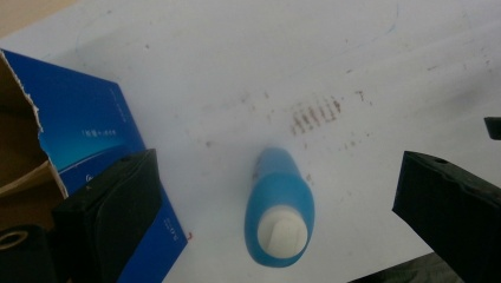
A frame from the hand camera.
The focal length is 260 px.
Width across the white cap at column 282, row 230, please.
A) 11.6 centimetres
B) 3.2 centimetres
C) 6.0 centimetres
D) 22.3 centimetres
B)
depth from camera for the blue bottle at column 280, row 206
A) 17.5 centimetres
B) 8.1 centimetres
A)
How far from the camera would you say the white cap at column 282, row 230 is?
A) 23.4 centimetres
B) 16.5 centimetres
B)
